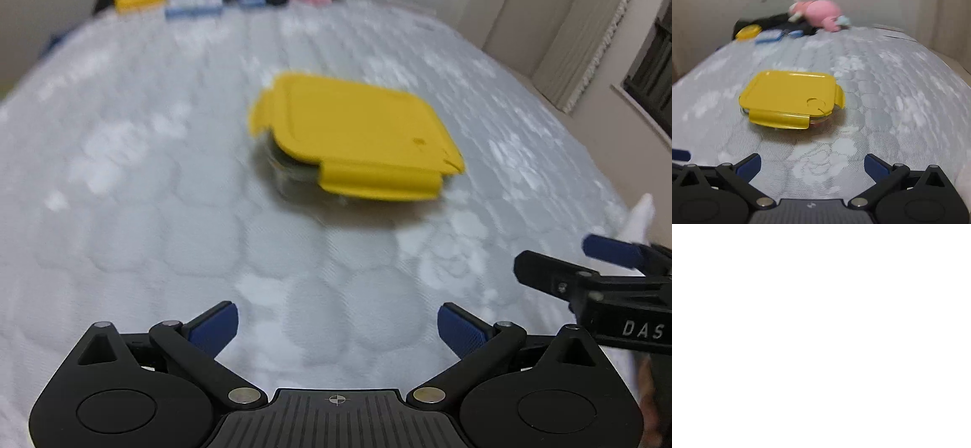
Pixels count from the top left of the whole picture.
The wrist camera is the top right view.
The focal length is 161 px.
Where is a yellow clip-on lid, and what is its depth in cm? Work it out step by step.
Location: (790, 97)
Endpoints: (738, 97), (845, 103)
Size in the image = sqrt((845 - 738)^2 + (103 - 97)^2) = 107 px
Actual size: about 22.0 cm
Depth = focal length * actual size / size in the image = 161 * 22.0 / 107 = 33.1 cm
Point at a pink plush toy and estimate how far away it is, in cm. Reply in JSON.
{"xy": [822, 14], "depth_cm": 93.8}
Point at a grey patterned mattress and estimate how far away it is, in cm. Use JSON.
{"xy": [908, 101], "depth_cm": 40.1}
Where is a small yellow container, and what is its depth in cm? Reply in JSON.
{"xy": [747, 32], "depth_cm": 85.2}
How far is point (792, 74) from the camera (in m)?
0.37
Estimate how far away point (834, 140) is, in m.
0.31
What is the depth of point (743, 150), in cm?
29.4
